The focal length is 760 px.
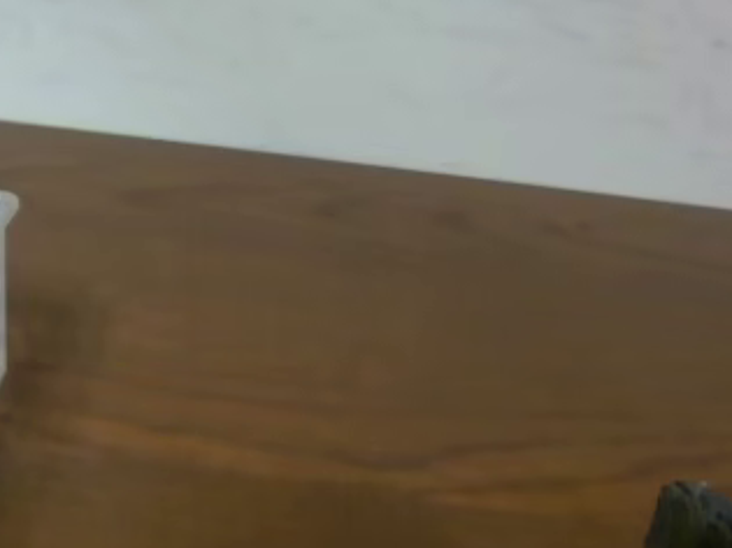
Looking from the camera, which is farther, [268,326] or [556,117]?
[556,117]

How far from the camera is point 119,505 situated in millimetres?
300

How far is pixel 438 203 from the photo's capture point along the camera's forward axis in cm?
58.5

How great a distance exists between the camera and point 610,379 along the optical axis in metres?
0.427

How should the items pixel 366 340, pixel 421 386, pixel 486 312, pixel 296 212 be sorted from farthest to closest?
pixel 296 212, pixel 486 312, pixel 366 340, pixel 421 386

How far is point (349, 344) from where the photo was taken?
16.39 inches

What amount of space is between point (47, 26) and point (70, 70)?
0.121ft

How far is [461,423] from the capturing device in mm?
377

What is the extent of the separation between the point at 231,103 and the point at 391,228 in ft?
0.562

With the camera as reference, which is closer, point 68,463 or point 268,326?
point 68,463

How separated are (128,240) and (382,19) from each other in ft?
0.823

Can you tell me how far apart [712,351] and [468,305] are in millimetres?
144

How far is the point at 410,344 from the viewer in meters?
0.425

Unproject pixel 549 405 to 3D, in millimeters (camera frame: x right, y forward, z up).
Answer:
(93, 399, -67)

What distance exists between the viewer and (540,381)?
41.5 cm

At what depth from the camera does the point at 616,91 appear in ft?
1.963

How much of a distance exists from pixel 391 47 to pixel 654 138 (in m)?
0.223

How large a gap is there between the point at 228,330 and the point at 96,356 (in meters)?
0.072

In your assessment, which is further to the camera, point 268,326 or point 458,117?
point 458,117

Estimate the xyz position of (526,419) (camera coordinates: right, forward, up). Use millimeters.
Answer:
(79, 387, -72)

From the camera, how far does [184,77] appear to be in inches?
22.81

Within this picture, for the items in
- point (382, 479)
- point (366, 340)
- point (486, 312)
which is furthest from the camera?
point (486, 312)

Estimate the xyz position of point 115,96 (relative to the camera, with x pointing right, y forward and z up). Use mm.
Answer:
(-201, 585, 143)
